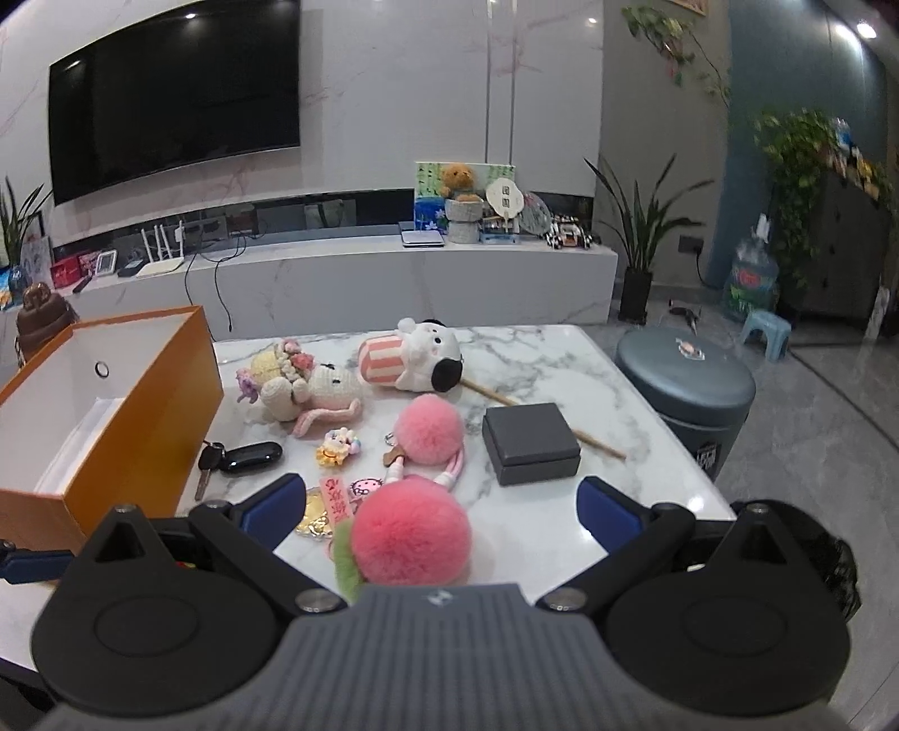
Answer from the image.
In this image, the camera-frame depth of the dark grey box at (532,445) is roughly 348 millimeters.
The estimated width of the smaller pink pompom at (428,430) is 56 millimeters.
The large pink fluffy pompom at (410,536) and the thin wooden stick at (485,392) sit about 253 millimeters from each other.
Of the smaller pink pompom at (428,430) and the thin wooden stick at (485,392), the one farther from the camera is the thin wooden stick.
